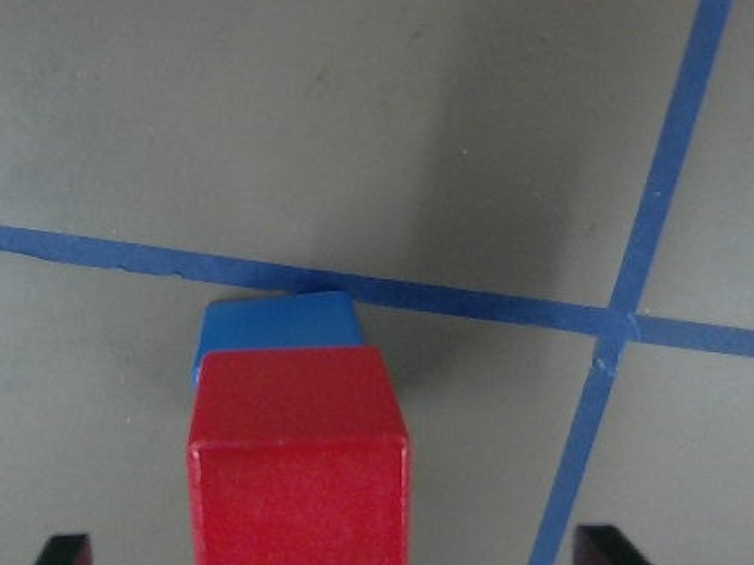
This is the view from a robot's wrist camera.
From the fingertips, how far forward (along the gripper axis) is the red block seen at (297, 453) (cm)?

1.5

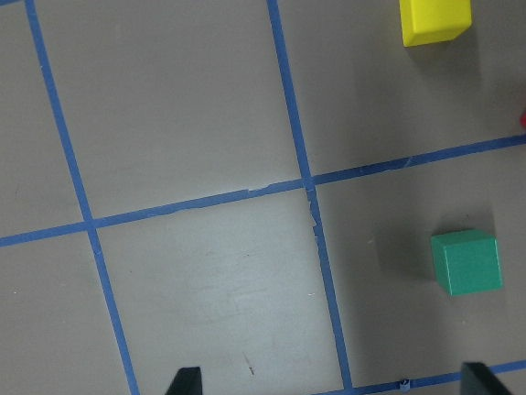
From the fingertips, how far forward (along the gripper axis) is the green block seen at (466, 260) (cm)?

23.4

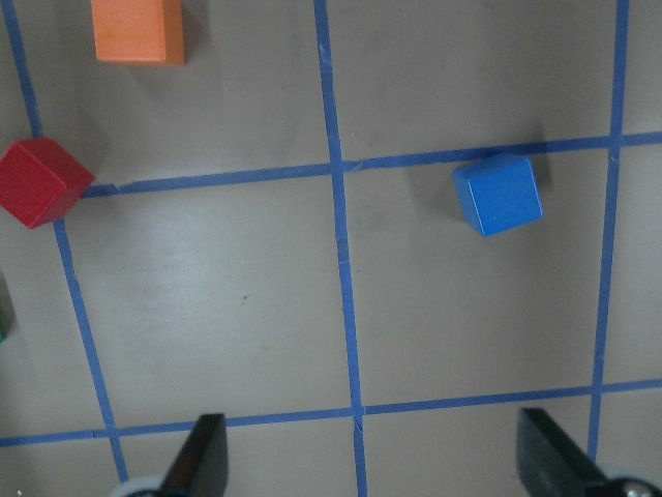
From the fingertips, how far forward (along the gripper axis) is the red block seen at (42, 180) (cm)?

21.2

